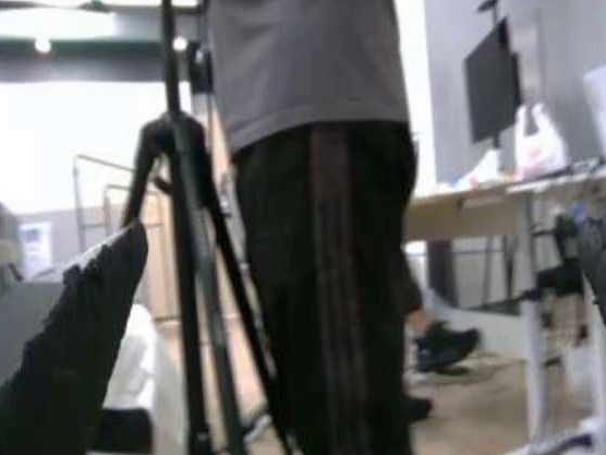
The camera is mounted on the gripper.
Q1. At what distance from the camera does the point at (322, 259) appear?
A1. 687 mm

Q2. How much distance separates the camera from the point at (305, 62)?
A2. 697 mm

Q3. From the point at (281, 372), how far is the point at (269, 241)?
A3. 137 mm

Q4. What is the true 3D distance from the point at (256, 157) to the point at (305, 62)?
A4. 114 mm

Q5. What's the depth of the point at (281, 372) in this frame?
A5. 724 mm

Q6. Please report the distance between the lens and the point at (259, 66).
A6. 717 mm

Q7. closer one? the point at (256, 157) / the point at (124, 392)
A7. the point at (256, 157)

